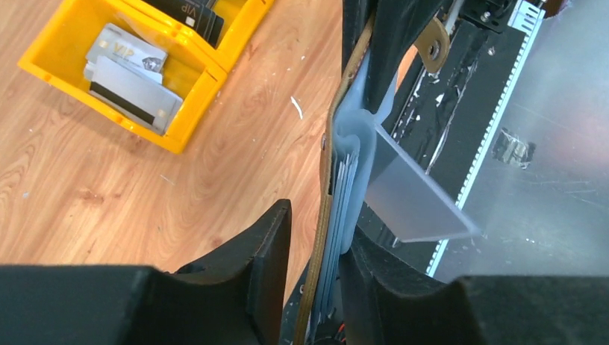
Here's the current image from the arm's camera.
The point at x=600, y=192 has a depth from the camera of 45.0 centimeters.
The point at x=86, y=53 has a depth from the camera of 40.7 centimeters.
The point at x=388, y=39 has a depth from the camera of 11.2 centimeters.
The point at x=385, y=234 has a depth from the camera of 42.6 centimeters.
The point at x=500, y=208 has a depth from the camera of 43.8 centimeters.
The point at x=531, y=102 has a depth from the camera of 45.9 centimeters.
